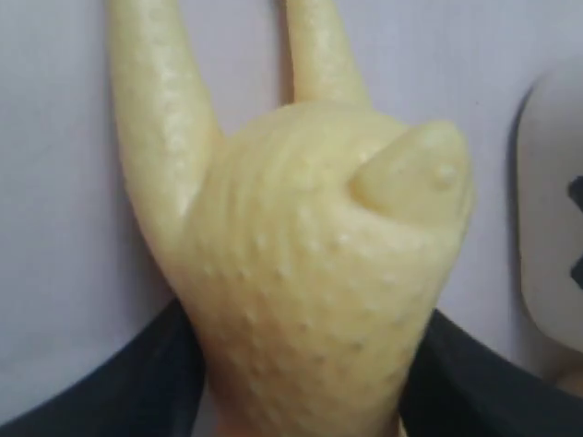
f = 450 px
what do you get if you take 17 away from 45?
you get 28.
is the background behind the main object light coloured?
yes, it's a pale greyish colour.
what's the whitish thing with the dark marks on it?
it's hard to say for sure, but it's a smooth, rounded-corner item that's cut off by the right edge of the photo.
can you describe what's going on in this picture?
it's a blurry close-up of a smooth, pale yellow object with rounded, finger-like parts sticking out, in front of a plain light surface. dark shapes show along the bottom on both sides of it, probably the gripper. a whitish rounded item with dark marks is partly visible at the right edge.
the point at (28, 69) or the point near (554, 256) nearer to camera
point at (28, 69)
